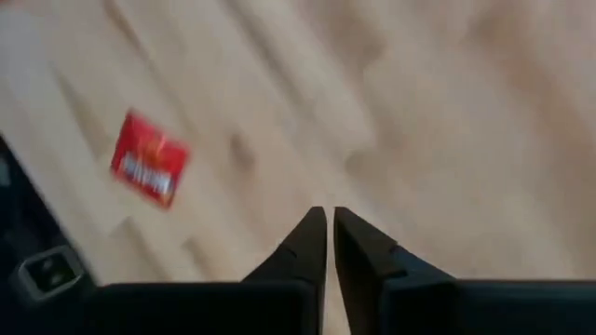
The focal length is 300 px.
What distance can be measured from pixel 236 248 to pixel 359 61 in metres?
0.20

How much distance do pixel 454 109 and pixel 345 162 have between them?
90mm

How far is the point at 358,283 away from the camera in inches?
2.91

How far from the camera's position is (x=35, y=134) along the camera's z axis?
34.5cm

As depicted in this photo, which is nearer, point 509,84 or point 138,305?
point 138,305

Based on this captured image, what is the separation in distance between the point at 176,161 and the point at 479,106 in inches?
10.45

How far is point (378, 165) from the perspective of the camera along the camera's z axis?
0.24 m

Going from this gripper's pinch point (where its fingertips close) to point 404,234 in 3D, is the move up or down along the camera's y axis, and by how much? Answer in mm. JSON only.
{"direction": "down", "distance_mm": 35}

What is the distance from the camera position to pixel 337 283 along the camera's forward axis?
26.8 centimetres

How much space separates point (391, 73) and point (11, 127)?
0.43 m

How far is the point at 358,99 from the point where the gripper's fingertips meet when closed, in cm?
15.1

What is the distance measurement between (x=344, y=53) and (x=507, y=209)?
169 mm

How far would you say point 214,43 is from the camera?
0.869ft

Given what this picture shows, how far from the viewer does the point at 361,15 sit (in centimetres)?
22.7

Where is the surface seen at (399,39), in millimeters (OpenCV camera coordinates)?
(71, -95, 223)

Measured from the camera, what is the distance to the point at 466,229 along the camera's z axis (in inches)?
9.06

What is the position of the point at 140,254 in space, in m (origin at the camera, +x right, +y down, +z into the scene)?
(-0.180, 0.095, 0.329)

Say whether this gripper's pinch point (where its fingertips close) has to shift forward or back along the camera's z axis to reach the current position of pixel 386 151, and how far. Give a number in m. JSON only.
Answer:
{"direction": "forward", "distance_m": 0.129}

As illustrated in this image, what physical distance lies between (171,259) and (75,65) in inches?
8.93

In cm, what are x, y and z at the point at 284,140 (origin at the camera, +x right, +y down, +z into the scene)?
(-1.7, -2.4, 26.1)

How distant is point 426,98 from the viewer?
22.4 cm

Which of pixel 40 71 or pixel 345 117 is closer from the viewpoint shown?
pixel 345 117

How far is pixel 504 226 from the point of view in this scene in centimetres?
22.2

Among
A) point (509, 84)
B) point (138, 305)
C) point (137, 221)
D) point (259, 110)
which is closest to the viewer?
point (138, 305)

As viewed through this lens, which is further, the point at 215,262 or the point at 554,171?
the point at 215,262

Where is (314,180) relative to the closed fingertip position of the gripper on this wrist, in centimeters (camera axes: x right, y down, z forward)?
(-0.2, -0.8, 15.0)

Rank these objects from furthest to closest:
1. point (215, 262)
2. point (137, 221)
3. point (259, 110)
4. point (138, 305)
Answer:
1. point (137, 221)
2. point (215, 262)
3. point (259, 110)
4. point (138, 305)
